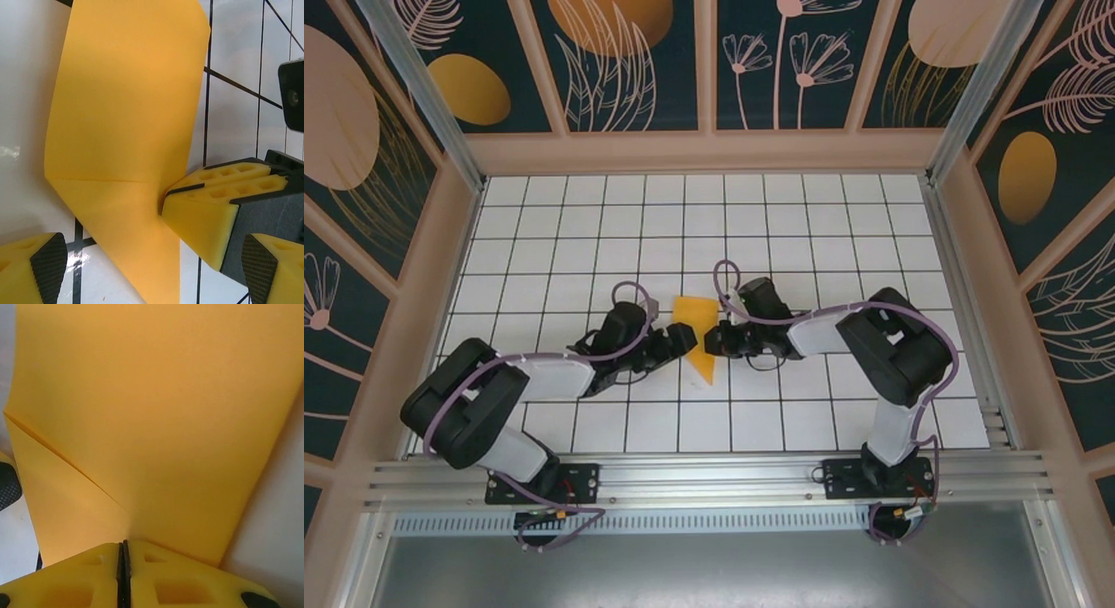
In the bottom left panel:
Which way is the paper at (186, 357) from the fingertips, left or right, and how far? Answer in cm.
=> 1.3 cm to the right
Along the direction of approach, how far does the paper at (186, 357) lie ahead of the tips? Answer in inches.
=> 0.3 in
